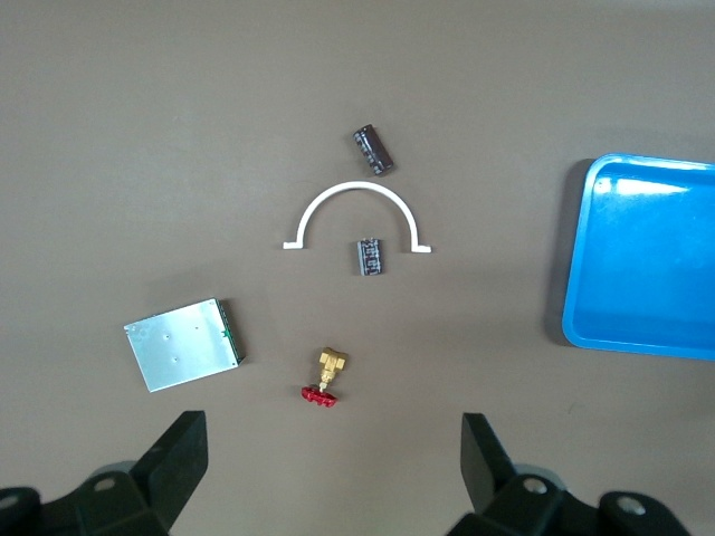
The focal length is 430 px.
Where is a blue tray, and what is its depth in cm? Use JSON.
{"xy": [641, 279], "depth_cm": 61.5}
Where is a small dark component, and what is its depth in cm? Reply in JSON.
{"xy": [365, 139], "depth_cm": 56.0}
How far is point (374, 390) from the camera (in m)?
0.63
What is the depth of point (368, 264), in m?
0.58
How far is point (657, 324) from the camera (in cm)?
62.4
